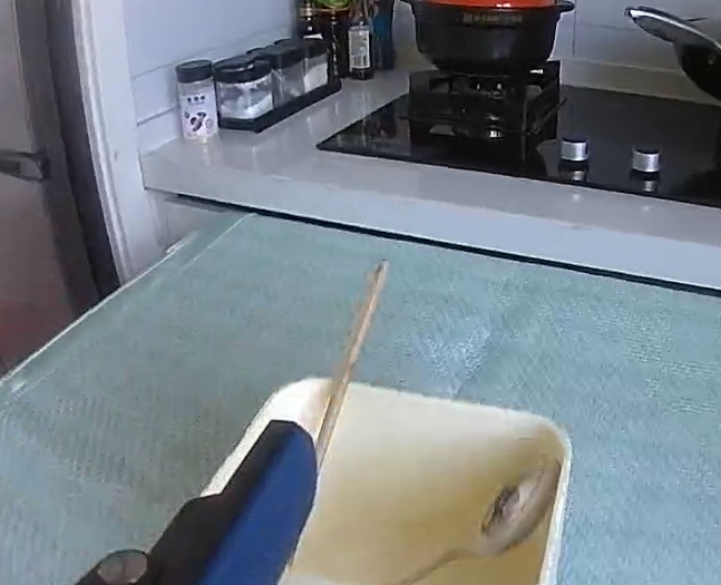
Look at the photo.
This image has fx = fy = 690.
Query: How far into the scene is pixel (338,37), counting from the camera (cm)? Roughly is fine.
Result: That's 118cm.
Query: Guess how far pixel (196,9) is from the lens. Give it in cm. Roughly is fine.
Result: Close to 96cm.
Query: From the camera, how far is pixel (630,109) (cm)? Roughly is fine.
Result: I'd estimate 97cm.
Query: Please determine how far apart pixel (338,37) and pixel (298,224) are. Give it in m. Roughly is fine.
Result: About 0.52m.
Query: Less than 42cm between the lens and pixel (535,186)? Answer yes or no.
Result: No
